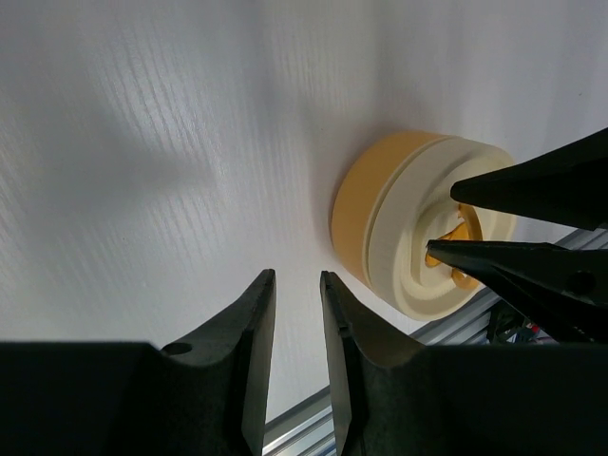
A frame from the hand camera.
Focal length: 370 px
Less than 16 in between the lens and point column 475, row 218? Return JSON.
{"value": true}
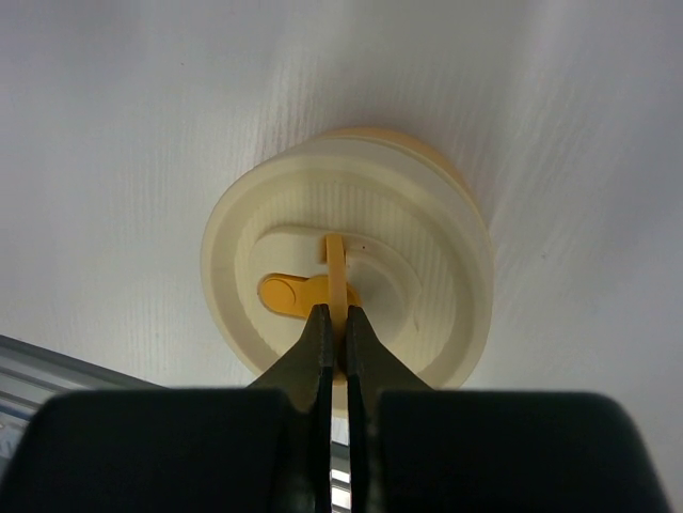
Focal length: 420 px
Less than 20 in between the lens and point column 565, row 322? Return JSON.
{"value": true}
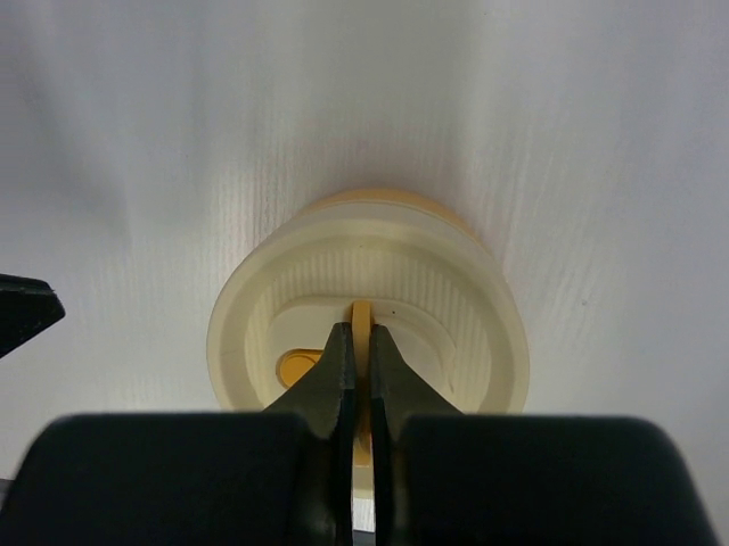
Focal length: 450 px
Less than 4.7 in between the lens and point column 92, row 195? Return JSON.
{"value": false}
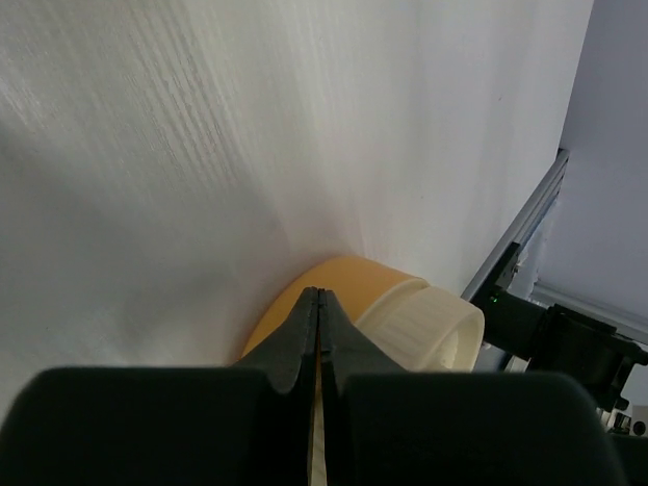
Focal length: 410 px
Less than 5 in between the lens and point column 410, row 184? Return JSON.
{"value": false}
